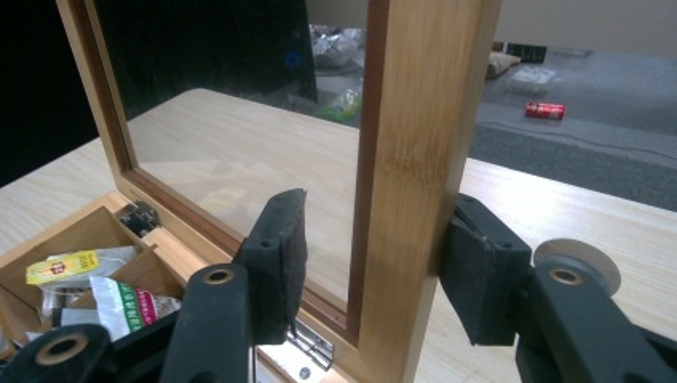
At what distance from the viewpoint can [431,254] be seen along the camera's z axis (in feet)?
0.25

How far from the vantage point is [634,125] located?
51.06 inches

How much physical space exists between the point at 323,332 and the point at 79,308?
127mm

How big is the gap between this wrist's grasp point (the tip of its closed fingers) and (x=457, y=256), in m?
0.04

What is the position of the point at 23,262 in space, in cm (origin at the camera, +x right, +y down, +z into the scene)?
(-18.5, 4.2, 20.3)

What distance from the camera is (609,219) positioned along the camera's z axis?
254mm

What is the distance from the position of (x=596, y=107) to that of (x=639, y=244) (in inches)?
59.16

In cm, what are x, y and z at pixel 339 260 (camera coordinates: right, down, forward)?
(0.0, 2.0, 9.8)

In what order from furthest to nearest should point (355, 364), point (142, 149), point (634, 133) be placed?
point (634, 133), point (142, 149), point (355, 364)

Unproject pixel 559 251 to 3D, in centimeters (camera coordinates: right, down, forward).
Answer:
(16.0, 4.3, 24.9)

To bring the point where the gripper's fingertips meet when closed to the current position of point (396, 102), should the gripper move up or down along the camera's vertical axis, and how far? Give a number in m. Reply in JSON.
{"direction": "up", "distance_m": 0.023}

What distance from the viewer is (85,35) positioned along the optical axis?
0.17 meters

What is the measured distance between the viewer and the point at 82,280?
0.19 meters

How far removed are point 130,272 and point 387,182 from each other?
0.558 feet

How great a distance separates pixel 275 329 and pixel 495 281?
47 millimetres

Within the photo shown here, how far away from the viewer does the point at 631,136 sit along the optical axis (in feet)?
4.12

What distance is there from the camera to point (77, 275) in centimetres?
19.3

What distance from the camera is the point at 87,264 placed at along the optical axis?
0.663 ft

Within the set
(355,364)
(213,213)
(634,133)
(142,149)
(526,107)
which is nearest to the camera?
(355,364)

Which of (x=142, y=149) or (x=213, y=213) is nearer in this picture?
(x=213, y=213)

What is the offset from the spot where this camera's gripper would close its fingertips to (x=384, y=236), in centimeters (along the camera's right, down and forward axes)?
(0.2, 0.4, -3.3)

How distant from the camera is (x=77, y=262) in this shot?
7.96 inches

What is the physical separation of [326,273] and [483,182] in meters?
0.23

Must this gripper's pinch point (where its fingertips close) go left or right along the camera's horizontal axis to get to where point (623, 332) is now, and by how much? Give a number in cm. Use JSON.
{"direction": "right", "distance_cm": 3.4}

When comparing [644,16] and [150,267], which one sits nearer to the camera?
[150,267]

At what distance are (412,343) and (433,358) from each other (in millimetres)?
116

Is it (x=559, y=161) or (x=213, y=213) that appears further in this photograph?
(x=559, y=161)
